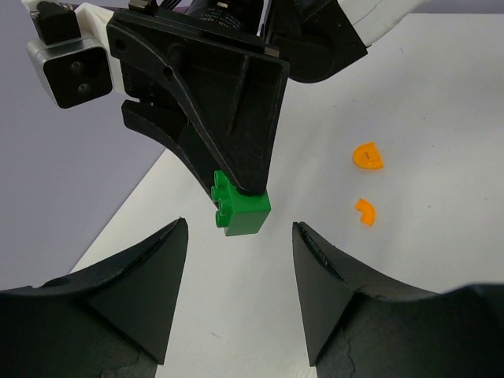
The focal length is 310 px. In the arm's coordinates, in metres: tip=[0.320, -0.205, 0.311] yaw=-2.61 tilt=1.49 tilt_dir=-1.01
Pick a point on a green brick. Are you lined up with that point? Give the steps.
Green brick: at (242, 211)
Spot straight below the gripper: (324, 334)
Gap right in the picture ≈ 0.004 m
Gap up in the picture ≈ 0.006 m
Picture right, in the arm's axes = (cos(yaw), sin(yaw)) = (cos(-2.61), sin(-2.61)) = (-0.862, -0.507)
Picture up, in the arm's axes = (-sin(yaw), cos(yaw)) = (0.507, -0.862)
Move = gap right × picture right + gap up × picture up = 0.004 × (-0.862, -0.507) + 0.006 × (0.507, -0.862) = (0.000, -0.007) m
Goal = tip + move = (0.320, -0.205) + (0.000, -0.007) = (0.320, -0.212) m
Distance to move = √(0.000² + (-0.007)²) = 0.007 m
Lined up (within 0.02 m)? 0.007 < 0.02, so yes
